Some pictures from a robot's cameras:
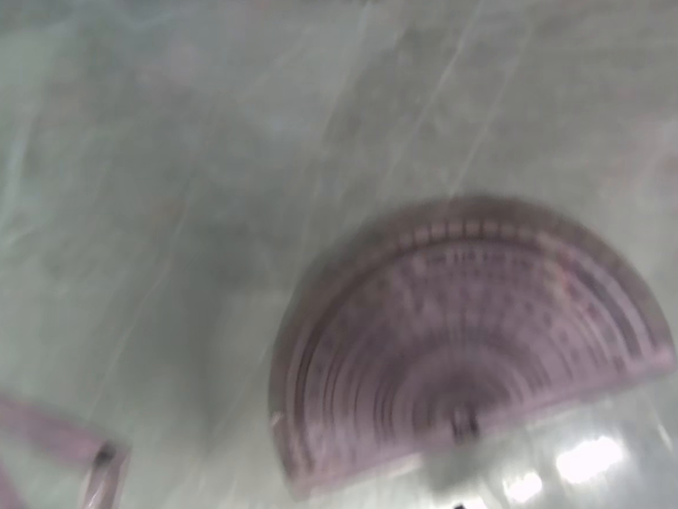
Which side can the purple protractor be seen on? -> right
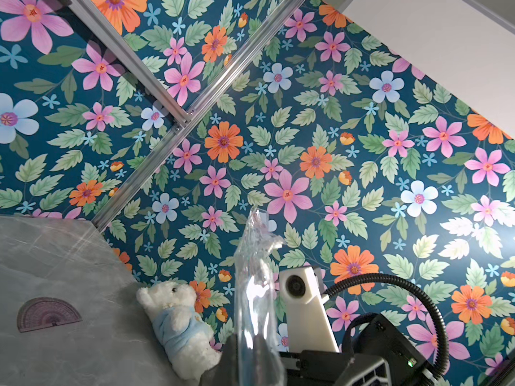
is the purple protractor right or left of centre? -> left
